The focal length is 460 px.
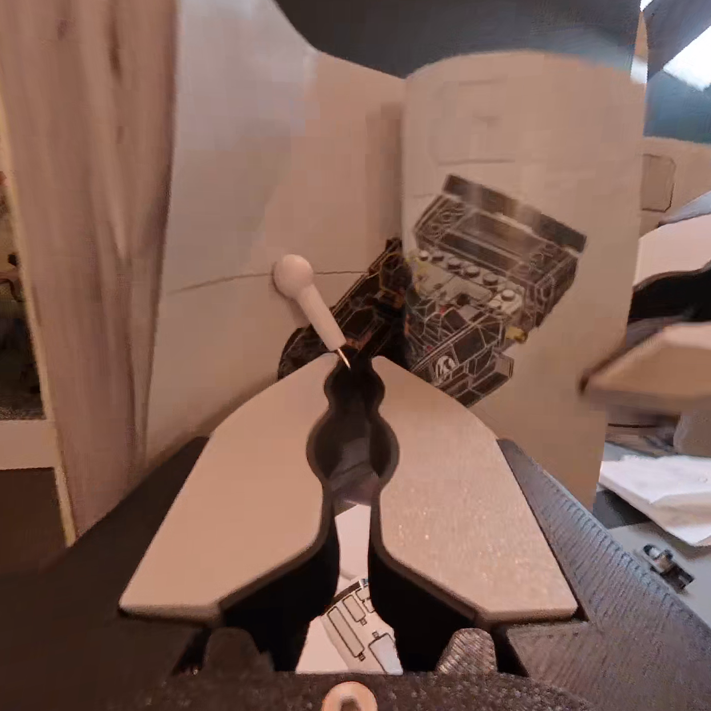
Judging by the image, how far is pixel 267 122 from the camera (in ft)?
0.317

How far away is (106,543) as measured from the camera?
69 millimetres

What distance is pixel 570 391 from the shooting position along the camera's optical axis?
0.398 ft

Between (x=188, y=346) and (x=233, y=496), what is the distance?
3.7 cm

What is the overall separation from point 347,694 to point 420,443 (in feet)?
0.165

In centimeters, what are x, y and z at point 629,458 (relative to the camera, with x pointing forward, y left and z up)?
(54.5, -33.2, -12.9)

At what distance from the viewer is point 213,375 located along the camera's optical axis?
107 millimetres

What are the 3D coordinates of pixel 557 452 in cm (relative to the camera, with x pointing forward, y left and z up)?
(12.7, -5.7, -2.8)

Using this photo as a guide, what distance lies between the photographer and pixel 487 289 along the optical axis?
4.51 inches

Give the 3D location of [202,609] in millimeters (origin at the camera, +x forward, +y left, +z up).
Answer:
(60, 21, -35)

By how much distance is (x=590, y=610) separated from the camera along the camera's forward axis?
0.060 m

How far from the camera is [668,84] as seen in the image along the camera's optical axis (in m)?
0.435

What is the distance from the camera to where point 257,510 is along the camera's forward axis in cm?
7.6

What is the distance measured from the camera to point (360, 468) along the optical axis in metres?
0.142
